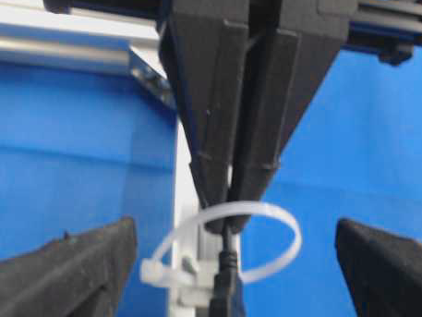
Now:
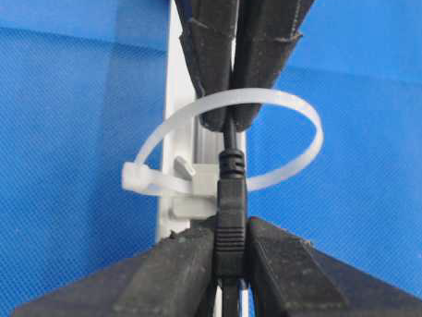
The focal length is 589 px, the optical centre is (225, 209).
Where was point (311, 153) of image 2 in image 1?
[291, 253]
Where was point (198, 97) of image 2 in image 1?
[202, 208]
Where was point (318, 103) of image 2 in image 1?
[300, 212]
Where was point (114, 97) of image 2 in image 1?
[129, 207]
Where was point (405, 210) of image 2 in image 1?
hidden
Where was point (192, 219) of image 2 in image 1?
[196, 306]
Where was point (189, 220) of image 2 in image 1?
[194, 307]
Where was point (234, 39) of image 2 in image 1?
[230, 165]
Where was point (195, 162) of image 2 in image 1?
[198, 259]
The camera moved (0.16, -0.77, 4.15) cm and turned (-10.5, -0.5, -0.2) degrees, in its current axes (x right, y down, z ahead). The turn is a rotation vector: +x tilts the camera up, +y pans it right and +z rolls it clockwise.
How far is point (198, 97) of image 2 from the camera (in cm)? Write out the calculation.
Match in image 1: (202, 208)
Lens distortion: small
With the camera's turn undone = (202, 208) rotated by (10.5, 0.5, 0.2) degrees = (207, 99)
Parallax in x = 207 - 198 = 9 px, too small to triangulate
Depth ≈ 16.7 cm
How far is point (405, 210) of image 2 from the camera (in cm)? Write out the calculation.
Match in image 1: hidden, so can't triangulate
Depth ≈ 23.7 cm
